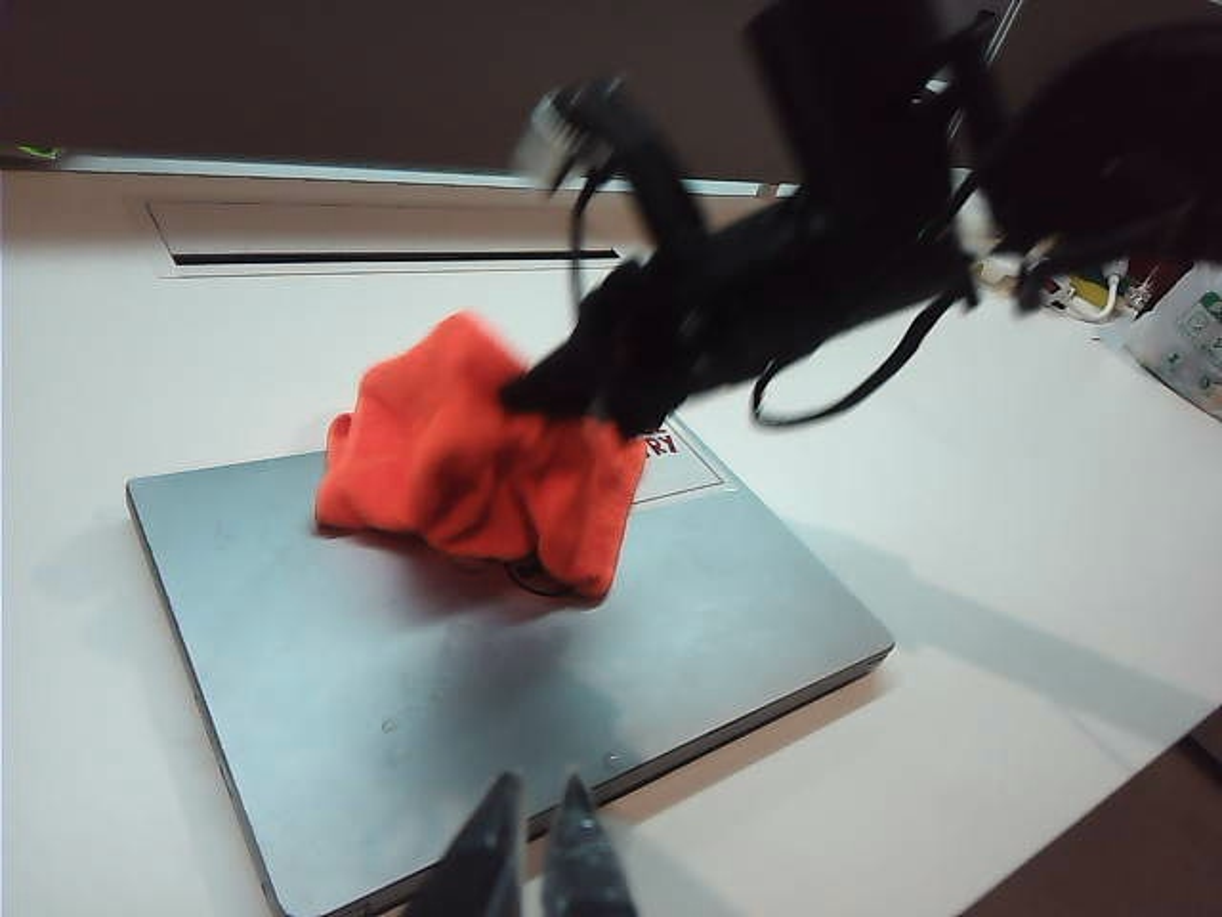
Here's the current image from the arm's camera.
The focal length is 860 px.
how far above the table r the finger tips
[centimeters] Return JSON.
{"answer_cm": 24.4}
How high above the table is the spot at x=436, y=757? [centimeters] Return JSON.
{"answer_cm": 2.1}
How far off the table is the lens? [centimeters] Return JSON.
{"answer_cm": 33.0}
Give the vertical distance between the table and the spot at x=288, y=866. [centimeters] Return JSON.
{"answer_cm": 2.1}
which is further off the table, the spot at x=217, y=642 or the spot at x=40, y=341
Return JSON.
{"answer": "spot at x=217, y=642"}
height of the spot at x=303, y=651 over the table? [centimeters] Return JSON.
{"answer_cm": 2.0}
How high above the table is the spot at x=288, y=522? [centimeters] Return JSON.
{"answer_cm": 2.0}
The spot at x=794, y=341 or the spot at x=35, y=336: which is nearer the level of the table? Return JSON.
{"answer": "spot at x=35, y=336"}
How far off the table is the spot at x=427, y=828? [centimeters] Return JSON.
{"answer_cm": 2.1}
